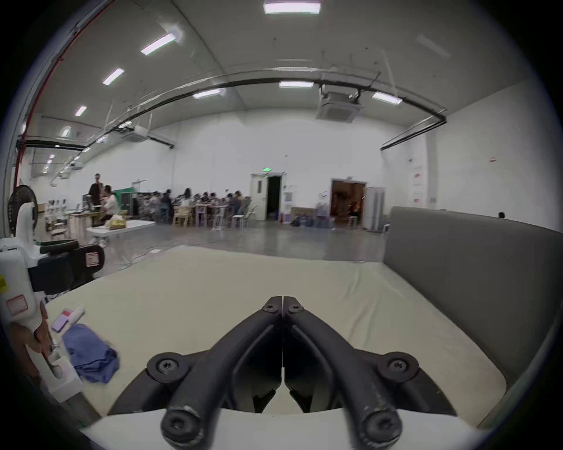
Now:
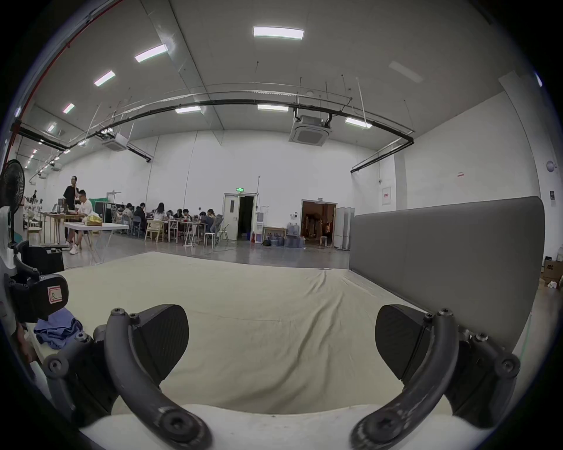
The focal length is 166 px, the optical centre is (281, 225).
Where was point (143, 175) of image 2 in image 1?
[167, 161]
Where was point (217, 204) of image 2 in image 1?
[244, 186]
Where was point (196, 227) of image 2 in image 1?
[224, 210]
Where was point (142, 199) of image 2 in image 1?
[168, 185]
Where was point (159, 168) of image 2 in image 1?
[183, 154]
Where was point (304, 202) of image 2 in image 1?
[334, 181]
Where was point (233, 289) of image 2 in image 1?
[268, 292]
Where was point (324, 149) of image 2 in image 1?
[353, 126]
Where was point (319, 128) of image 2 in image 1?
[348, 105]
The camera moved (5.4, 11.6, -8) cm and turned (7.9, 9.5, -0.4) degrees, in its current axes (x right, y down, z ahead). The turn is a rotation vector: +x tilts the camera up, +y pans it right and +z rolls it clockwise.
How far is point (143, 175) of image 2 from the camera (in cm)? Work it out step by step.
In image 1: (167, 161)
Lens distortion: too large to triangulate
Depth by eye ≈ 652.1 cm
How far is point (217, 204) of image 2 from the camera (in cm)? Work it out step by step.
In image 1: (244, 186)
Lens distortion: small
Corrected for the turn = (244, 186) rotated by (-7.9, -9.5, 0.4) degrees = (215, 208)
Disparity in y = 208 - 204 = 4 px, too small to triangulate
Depth by eye ≈ 702.8 cm
